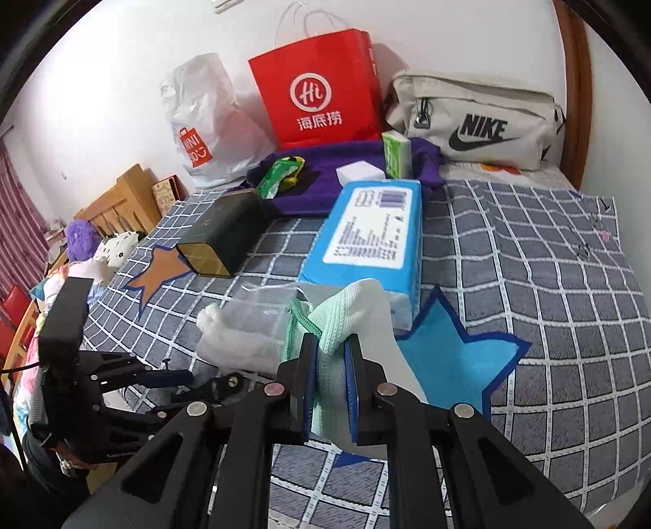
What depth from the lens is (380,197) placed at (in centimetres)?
24.2

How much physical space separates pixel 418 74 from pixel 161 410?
58.5cm

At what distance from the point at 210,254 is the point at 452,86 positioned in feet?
1.564

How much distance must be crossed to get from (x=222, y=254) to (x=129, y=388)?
210 millimetres

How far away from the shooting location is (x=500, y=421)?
0.125 meters

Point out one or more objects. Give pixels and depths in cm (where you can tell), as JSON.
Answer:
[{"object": "white Miniso bag", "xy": [202, 133], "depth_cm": 41.7}, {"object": "white glove", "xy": [359, 308], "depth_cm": 12.2}, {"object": "red bag", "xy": [322, 89], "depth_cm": 37.9}, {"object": "Nike bag", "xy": [476, 117], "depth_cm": 31.6}, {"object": "purple towel", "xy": [348, 158]}]

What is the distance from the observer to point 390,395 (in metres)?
0.073

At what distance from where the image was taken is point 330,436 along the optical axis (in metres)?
0.111

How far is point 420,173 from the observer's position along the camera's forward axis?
34.5 centimetres

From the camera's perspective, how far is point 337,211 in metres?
0.246

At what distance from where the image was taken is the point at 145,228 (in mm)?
904

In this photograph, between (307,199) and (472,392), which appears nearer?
(472,392)

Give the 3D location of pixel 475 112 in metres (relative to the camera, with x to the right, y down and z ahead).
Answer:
(0.252, -0.287, 0.311)

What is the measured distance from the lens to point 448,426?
0.061m

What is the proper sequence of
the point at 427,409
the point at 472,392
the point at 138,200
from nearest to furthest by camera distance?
the point at 427,409 → the point at 472,392 → the point at 138,200

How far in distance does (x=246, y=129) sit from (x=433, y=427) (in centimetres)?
59.0

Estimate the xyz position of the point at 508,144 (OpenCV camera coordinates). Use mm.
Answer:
(319, -238, 319)

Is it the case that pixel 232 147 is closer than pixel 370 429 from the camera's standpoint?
No
